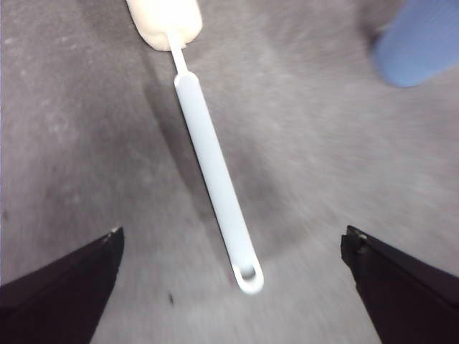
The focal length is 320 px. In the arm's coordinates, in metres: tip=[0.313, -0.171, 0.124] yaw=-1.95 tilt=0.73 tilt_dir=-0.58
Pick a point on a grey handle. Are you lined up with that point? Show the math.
Grey handle: at (214, 168)
Going straight down, the gripper lands at: (208, 261)
Offset right in the image ~ 0.000 m
Offset up in the image ~ 0.064 m
Image right, in the arm's axes = (cos(yaw), sin(yaw)) = (cos(-1.95), sin(-1.95)) = (-0.370, -0.929)
Image up, in the arm's axes = (-sin(yaw), cos(yaw)) = (0.929, -0.370)
Move = offset right * image right + offset up * image up = 0.000 * (-0.370, -0.929) + 0.064 * (0.929, -0.370) = (0.059, -0.024) m
Goal = tip + move = (0.313, -0.171) + (0.059, -0.024) = (0.372, -0.195) m
Length of the move = sqrt(0.059**2 + (-0.024)**2) = 0.064 m
Lined up (within 0.02 m)? 0.064 >= 0.02, so no
